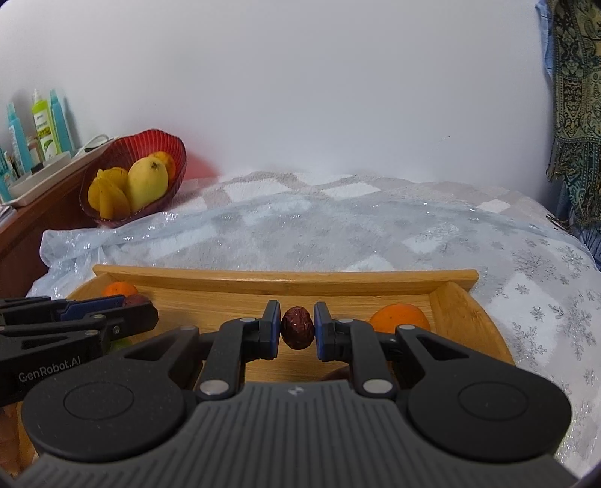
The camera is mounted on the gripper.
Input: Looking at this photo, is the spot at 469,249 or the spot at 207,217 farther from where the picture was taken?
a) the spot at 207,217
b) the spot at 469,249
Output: a)
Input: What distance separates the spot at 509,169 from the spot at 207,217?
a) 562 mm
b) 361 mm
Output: a)
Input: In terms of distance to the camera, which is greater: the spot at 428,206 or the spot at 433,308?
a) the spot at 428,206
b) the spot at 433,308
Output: a)
